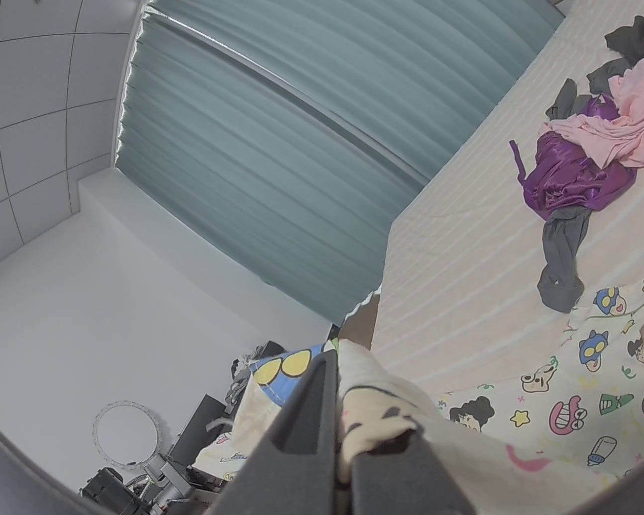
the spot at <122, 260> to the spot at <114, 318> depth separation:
0.30 m
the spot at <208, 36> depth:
1.27 m
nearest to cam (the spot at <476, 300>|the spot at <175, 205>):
the spot at <476, 300>
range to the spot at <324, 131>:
1.50 m
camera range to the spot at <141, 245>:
1.99 m
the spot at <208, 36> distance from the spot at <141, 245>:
1.75 m
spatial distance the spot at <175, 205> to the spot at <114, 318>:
1.15 m
